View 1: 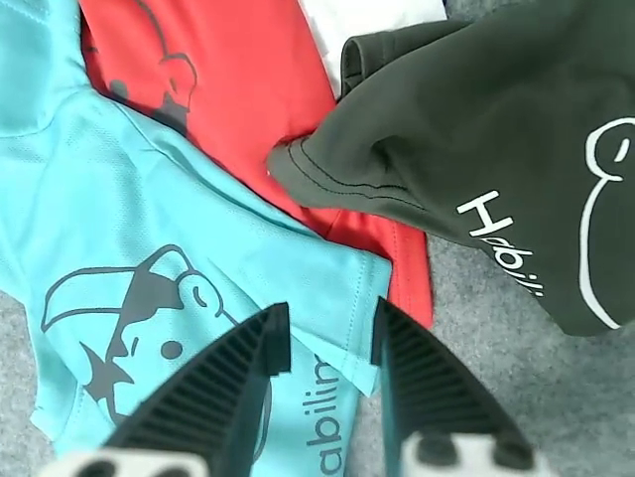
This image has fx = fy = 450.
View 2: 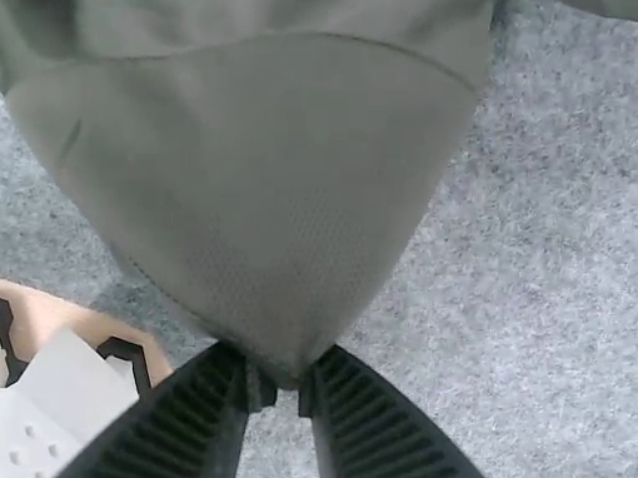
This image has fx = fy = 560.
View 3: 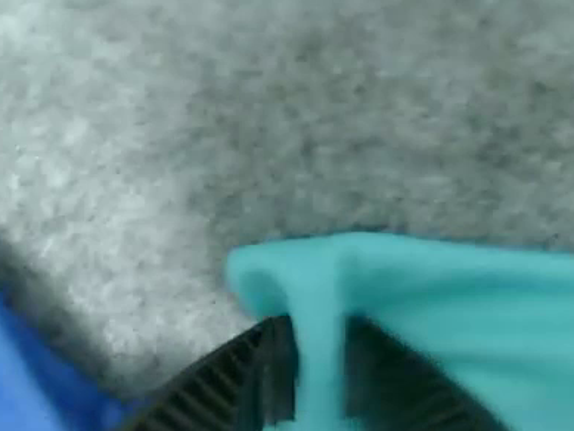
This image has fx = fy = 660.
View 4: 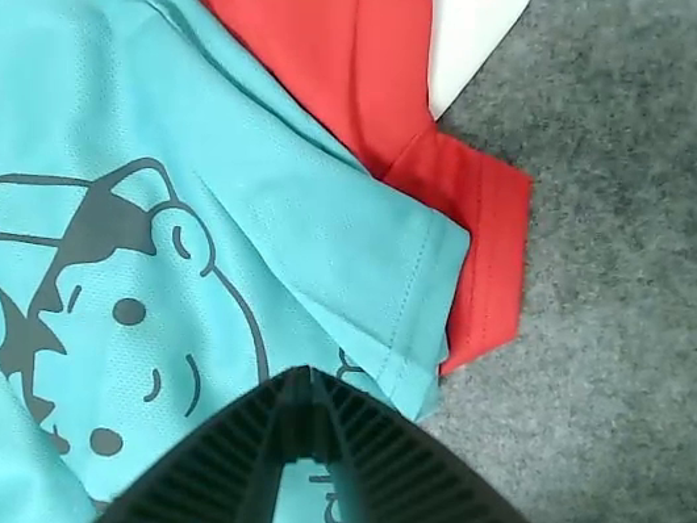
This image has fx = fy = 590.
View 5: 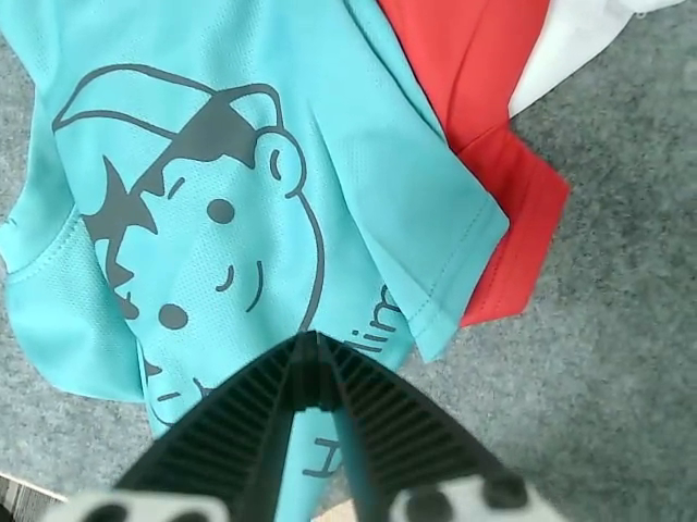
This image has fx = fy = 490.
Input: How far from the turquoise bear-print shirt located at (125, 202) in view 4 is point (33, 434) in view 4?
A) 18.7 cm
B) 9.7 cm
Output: B
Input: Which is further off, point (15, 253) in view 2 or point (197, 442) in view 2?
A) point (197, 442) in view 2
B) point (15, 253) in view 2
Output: B
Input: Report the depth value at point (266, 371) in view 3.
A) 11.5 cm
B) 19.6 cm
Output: A
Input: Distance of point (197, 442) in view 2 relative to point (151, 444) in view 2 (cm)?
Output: 0.7 cm
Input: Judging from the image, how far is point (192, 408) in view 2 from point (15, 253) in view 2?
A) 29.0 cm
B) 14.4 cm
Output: B
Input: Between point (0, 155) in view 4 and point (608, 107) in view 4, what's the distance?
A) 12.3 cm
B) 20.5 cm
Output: B
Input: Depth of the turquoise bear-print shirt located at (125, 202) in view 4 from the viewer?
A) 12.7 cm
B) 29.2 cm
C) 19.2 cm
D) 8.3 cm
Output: C
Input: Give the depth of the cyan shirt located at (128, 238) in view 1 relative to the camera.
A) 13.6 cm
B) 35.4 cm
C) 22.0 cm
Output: C
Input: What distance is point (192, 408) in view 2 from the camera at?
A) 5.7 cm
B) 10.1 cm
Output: B
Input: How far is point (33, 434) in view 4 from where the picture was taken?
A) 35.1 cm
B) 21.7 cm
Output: B
